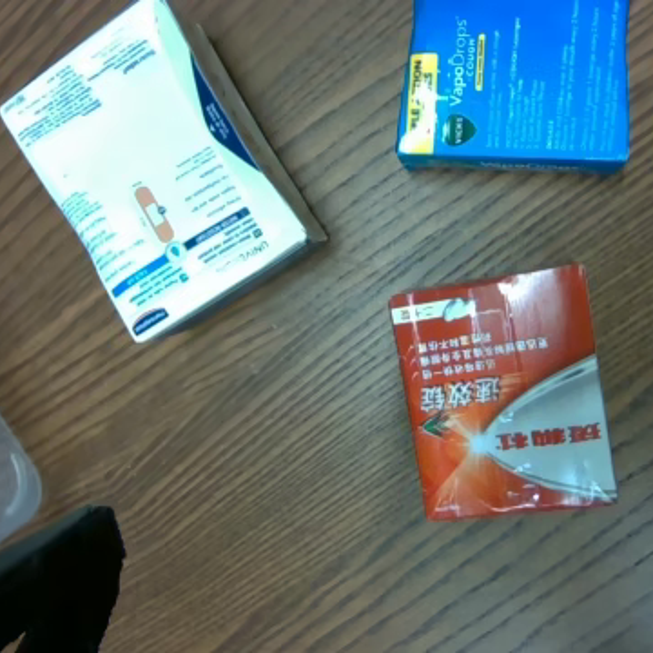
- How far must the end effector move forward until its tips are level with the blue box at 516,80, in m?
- Approx. 0.150 metres.
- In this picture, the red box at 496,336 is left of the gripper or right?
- Confirmed: right.
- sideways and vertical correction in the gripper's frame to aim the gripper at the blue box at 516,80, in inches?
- The in-plane displacement from the gripper axis to the blue box at 516,80 amounts to 1.7 inches to the right and 2.5 inches up.
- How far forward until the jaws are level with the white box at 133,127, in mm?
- About 159 millimetres along the axis.
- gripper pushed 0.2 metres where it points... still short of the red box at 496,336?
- nope
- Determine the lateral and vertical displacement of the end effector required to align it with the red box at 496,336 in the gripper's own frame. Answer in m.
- To center the red box at 496,336 on the tool axis, the gripper moves 0.037 metres to the right and 0.021 metres down.
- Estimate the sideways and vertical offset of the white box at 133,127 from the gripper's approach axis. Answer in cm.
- It's 9.8 centimetres to the left and 4.7 centimetres up.
